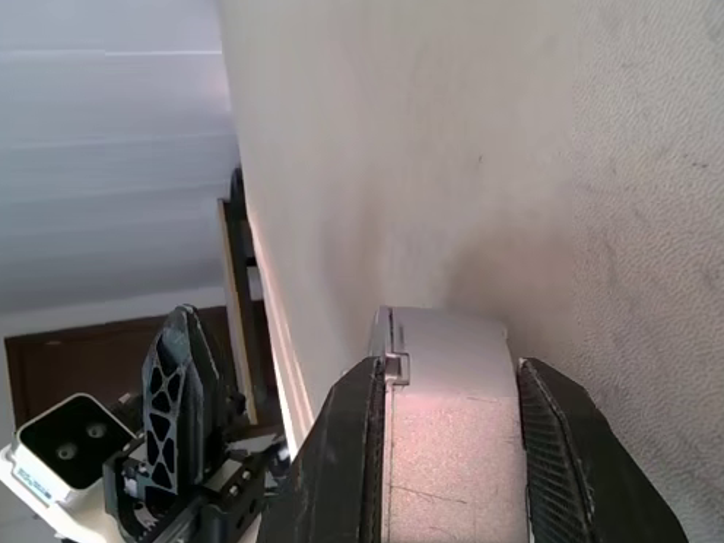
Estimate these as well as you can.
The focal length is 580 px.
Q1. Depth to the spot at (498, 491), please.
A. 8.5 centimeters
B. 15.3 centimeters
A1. A

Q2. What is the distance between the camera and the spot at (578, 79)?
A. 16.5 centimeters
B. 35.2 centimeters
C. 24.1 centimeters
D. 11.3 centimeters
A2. D

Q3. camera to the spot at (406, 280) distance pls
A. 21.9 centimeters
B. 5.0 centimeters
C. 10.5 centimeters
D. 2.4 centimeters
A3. A

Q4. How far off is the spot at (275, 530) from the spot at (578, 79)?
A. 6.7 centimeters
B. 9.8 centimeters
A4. B

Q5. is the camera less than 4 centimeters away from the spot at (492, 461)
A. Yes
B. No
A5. B

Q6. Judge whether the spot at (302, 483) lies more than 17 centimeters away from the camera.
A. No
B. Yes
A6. A

